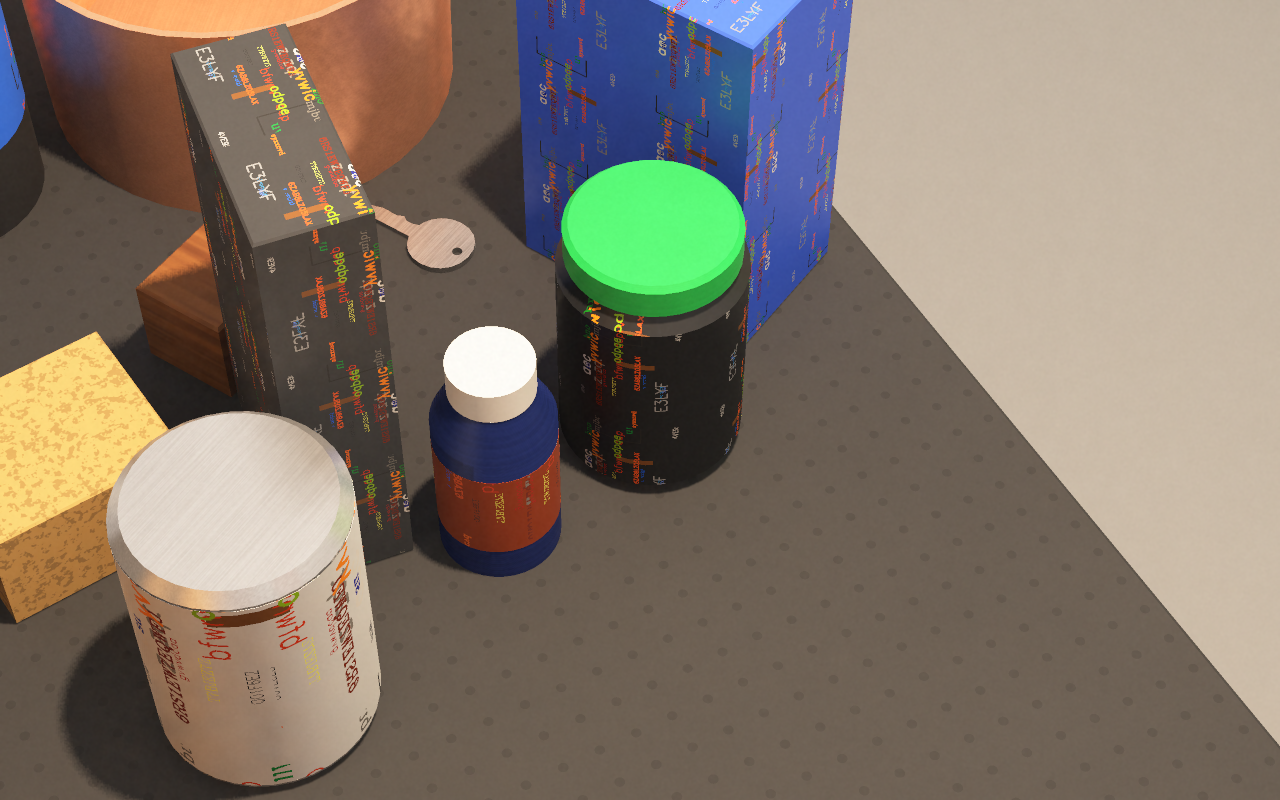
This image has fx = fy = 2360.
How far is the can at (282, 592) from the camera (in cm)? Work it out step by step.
Real size ≈ 7.1 cm
Opposite edges: (131, 618), (366, 579)
Size in the image = √((366 - 131)² + (618 - 579)²) = 238 px
Distance from the camera = focal length · real size / size in the image = 2360 · 7.1 / 238 = 70.4 cm
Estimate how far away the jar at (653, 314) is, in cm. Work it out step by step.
Real size ≈ 11.7 cm
Opposite edges: (653, 160), (653, 484)
Size in the image = 484 - 160 = 324 px
Distance from the camera = focal length · real size / size in the image = 2360 · 11.7 / 324 = 85.2 cm
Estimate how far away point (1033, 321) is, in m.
1.827
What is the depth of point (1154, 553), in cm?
169.0
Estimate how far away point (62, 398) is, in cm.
81.2
